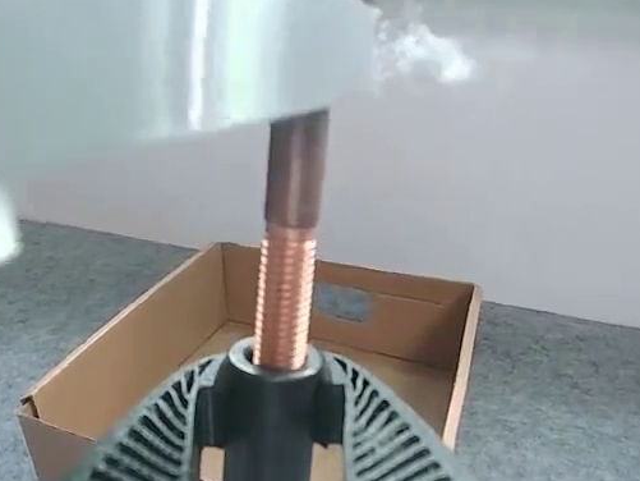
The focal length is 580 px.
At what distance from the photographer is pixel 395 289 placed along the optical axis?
0.370 meters

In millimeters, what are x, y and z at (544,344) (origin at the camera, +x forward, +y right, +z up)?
(398, 154, -71)

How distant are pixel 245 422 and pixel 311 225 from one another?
39 mm

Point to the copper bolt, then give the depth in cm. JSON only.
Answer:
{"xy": [284, 288], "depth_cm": 10.5}

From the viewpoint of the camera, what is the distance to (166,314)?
34.5 centimetres

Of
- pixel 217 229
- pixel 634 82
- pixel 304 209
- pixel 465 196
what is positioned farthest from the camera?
pixel 217 229

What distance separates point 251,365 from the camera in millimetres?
110

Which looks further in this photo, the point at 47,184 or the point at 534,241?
the point at 47,184

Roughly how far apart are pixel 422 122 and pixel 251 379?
0.347m

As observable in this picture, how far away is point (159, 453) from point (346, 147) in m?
0.377

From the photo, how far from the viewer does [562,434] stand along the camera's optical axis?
12.54 inches

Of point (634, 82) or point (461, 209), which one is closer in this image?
point (634, 82)

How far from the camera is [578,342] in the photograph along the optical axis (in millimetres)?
401

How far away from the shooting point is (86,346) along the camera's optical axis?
0.284 metres

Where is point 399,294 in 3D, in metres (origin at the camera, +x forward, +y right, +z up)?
(0.370, 0.051, -0.035)

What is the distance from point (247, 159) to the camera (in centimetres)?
48.3

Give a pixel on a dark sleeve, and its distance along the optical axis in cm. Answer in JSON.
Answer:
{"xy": [265, 456], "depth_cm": 11.0}

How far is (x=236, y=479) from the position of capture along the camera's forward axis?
0.370 feet

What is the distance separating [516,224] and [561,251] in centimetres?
3.7
